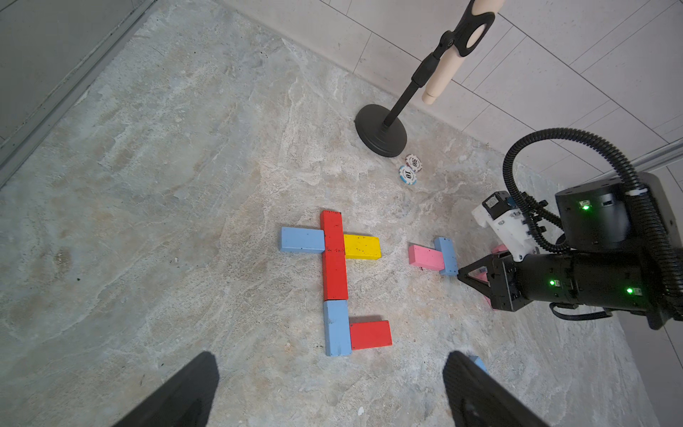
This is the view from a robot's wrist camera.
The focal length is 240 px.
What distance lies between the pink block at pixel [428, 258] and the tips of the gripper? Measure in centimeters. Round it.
33 centimeters
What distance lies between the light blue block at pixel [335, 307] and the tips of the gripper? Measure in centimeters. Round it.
21 centimeters
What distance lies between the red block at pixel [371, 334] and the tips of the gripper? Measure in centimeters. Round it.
23 centimeters
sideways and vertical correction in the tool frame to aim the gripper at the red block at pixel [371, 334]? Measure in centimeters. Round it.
right: 5 centimeters; down: 17 centimeters
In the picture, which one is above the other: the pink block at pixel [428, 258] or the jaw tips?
the pink block at pixel [428, 258]
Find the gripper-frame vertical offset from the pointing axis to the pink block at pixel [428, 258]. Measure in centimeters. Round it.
down: 14 centimeters
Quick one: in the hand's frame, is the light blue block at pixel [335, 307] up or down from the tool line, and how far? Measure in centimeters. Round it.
down: 14 centimeters
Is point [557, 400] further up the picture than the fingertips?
no
